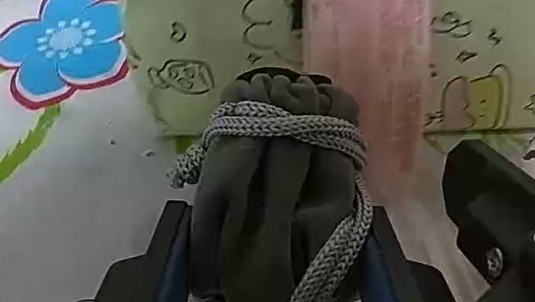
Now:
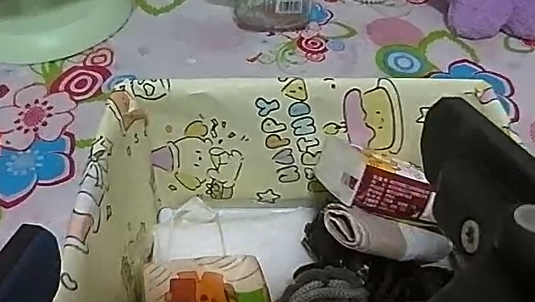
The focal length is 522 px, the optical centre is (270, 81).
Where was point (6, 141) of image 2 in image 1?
out of view
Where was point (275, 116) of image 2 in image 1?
out of view
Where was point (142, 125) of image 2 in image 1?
out of view
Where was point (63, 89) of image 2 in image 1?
out of view
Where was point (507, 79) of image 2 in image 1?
out of view
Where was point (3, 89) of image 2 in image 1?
out of view
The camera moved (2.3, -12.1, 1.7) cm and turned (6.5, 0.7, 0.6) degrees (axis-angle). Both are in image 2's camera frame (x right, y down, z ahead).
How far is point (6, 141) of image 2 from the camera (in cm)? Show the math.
Same point in image 1: out of view, so can't triangulate
Depth by eye ≈ 35.6 cm
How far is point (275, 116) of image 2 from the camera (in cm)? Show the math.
Same point in image 1: out of view, so can't triangulate
Depth by eye ≈ 26.2 cm
